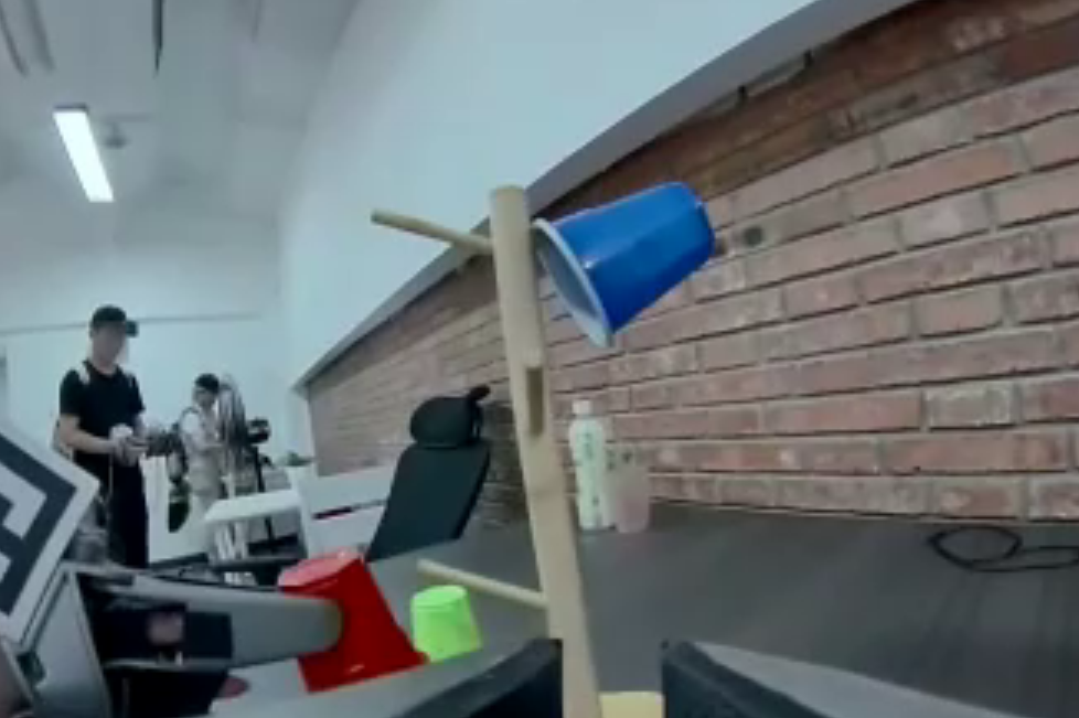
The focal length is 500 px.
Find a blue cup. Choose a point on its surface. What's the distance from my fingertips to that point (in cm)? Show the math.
Where the fingertips would meet: at (575, 631), depth ≈ 10.7 cm
Blue cup: at (613, 256), depth ≈ 23.3 cm
Forward = object depth - fingertip depth = 23.3 - 10.7 = 12.6 cm
Right of the fingertips ≈ 1.1 cm
Down from the fingertips ≈ -12.1 cm
Distance = sqrt(forward^2 + right^2 + down^2) = sqrt(12.6^2 + 1.1^2 + (-12.1)^2) = 17.5 cm
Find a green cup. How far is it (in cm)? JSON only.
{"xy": [445, 627], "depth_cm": 37.9}
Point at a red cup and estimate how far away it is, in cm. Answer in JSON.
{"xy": [372, 646], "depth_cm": 21.1}
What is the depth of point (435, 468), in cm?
132.4
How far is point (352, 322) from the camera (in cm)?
211.9
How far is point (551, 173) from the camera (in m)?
0.945
